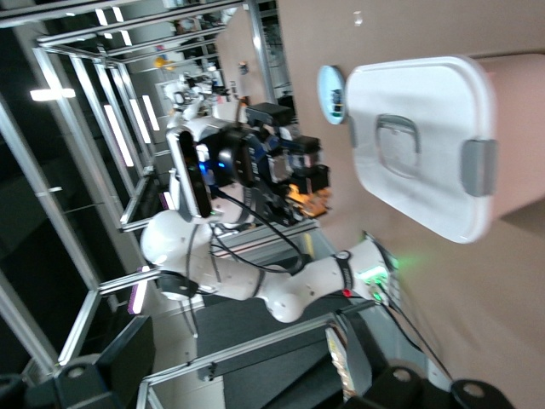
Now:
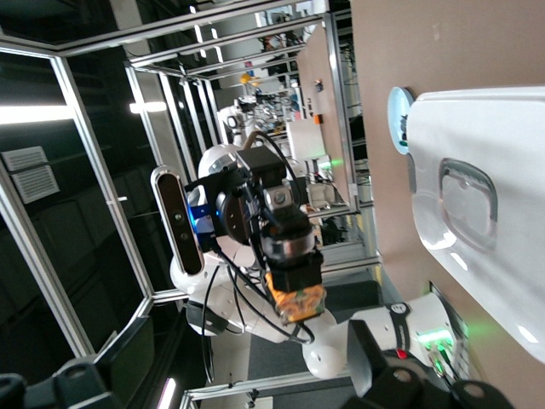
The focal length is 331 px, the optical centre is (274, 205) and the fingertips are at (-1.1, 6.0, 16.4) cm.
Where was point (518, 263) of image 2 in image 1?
[438, 177]
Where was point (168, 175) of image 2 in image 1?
[186, 132]
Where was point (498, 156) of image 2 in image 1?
[420, 106]
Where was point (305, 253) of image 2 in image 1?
[317, 164]
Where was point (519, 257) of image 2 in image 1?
[438, 173]
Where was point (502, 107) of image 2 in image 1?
[420, 71]
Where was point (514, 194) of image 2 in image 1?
[432, 130]
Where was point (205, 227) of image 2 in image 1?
[210, 178]
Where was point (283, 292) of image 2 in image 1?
[306, 194]
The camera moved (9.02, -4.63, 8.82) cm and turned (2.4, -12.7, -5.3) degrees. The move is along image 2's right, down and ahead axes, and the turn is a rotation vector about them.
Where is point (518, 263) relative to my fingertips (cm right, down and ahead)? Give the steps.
Same point in image 1: (438, 177)
Lens distortion: small
With the camera's turn undone = (438, 177) rotated by (-2.4, 12.7, 5.3) degrees = (544, 209)
Parallax in y = 209 - 263 = -54 px
Pixels from centre = 209 - 205 = 4 px
Depth = (focal length * move down - pixels from centre * move ahead) / parallax = (331 * (-4.63) - 4 * 8.82) / (-54) = (-1532.53 - 35.28) / (-54) = -1567.81 / (-54) = 29.0 cm
Right of the camera: about 21.6 cm
Down from the camera: about 5.2 cm
Offset = (right, down, depth) - fingertips = (21.6, 5.2, 29.0) - (-1.1, 6.0, 16.4) = (22.7, -0.8, 12.6) cm
Between the fingers? no
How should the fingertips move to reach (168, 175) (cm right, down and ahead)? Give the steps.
Same point in image 1: (186, 132)
Lens distortion: small
With the camera's turn undone = (186, 132) rotated by (-2.4, 12.7, 5.3) degrees = (268, 144)
Parallax in x = 268 - 168 = 100 px
Pixels from centre = 268 - 274 = -6 px
Depth = (focal length * move right - pixels from centre * move ahead) / parallax = (331 * 9.02 - (-6) * 8.82) / 100 = (2985.62 - (-52.92)) / 100 = 3038.54 / 100 = 30.4 cm
Right of the camera = (x - centre x) * depth / focal length = (168 - 274) * 30.4 / 331 = -9.7 cm
Down from the camera = (y - centre y) * depth / focal length = (175 - 205) * 30.4 / 331 = -2.8 cm
Offset = (right, down, depth) - fingertips = (-9.7, -2.8, 30.4) - (-1.1, 6.0, 16.4) = (-8.6, -8.8, 14.0) cm
Between the fingers? no
